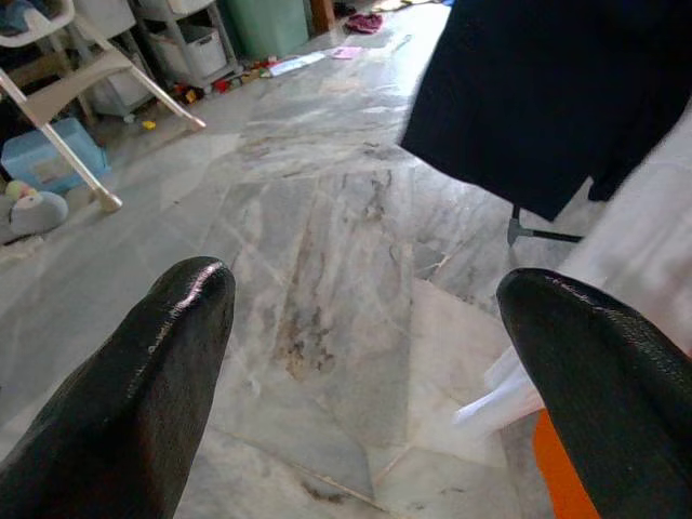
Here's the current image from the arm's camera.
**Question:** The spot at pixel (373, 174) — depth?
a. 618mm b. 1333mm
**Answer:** b. 1333mm

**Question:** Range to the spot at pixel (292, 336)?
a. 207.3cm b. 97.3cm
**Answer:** b. 97.3cm

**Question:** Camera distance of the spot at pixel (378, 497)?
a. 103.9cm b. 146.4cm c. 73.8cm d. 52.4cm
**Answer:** c. 73.8cm

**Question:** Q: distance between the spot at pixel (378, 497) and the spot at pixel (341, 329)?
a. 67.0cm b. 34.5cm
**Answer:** b. 34.5cm

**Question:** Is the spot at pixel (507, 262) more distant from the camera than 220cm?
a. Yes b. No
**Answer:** b. No

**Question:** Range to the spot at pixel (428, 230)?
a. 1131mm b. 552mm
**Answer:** a. 1131mm

